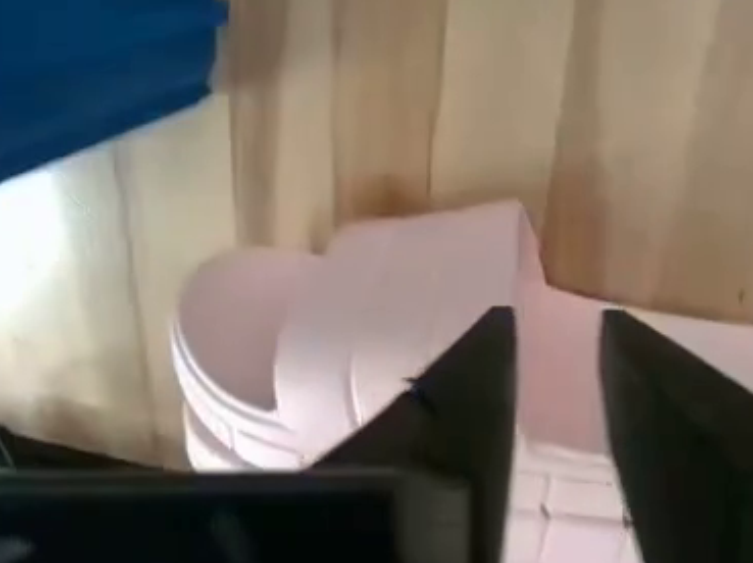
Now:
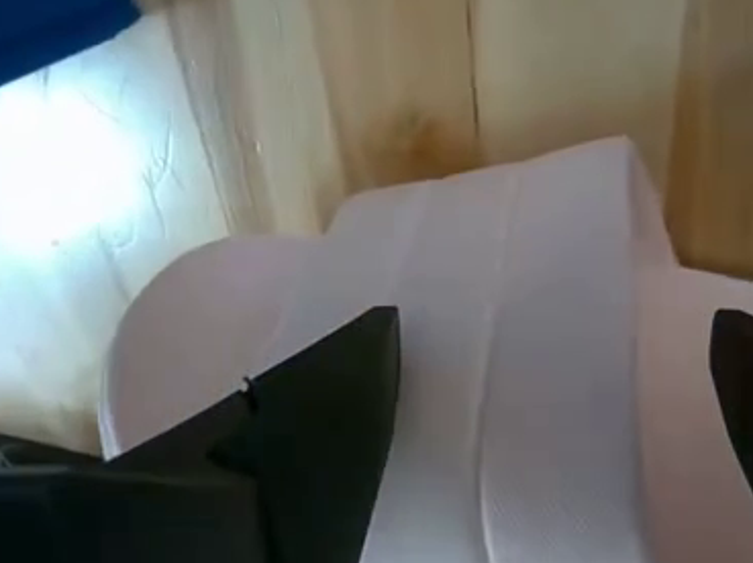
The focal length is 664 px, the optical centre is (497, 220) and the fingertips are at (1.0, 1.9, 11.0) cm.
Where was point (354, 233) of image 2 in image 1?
[348, 254]
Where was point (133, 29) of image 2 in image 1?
[202, 101]
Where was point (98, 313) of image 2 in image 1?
[106, 307]
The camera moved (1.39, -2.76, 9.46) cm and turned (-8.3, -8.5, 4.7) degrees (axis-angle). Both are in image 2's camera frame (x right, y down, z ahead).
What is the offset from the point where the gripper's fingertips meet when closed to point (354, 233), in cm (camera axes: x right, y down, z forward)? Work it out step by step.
Same point in image 1: (348, 254)
Lens distortion: small
With the camera's turn undone = (348, 254) rotated by (8.3, 8.5, -4.7) degrees = (448, 166)
Disparity in x = 448 - 354 = 94 px
Pixels from centre = 448 - 497 = -49 px
Depth = (focal length · move right - pixels from centre · move ahead) / disparity = (664 · 1.39 - (-49) · 9.46) / 94 = (922.96 - (-463.54)) / 94 = 1386.5 / 94 = 14.8 cm
Right of the camera = (x - centre x) · depth / focal length = (354 - 497) · 14.8 / 664 = -3.2 cm
Down from the camera = (y - centre y) · depth / focal length = (233 - 220) · 14.8 / 664 = 0.3 cm
From the fingertips = (right, down, depth) - fingertips = (-3.2, 0.3, 14.8) - (1.0, 1.9, 11.0) = (-4.2, -1.6, 3.8) cm
Would closing now pinch that exact spot? no
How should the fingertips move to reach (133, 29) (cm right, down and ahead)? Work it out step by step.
Same point in image 1: (202, 101)
Lens distortion: small
With the camera's turn undone = (202, 101) rotated by (8.3, 8.5, -4.7) degrees = (293, 28)
Disparity in x = 293 - 133 = 160 px
Pixels from centre = 293 - 497 = -204 px
Depth = (focal length · move right - pixels from centre · move ahead) / disparity = (664 · 1.39 - (-204) · 9.46) / 160 = (922.96 - (-1929.84)) / 160 = 2852.8 / 160 = 17.8 cm
Right of the camera ≈ -9.9 cm
Down from the camera ≈ -5.2 cm
From the fingertips = (right, down, depth) - fingertips = (-9.9, -5.2, 17.8) - (1.0, 1.9, 11.0) = (-10.9, -7.1, 6.8) cm
Would closing now pinch that exact spot? no
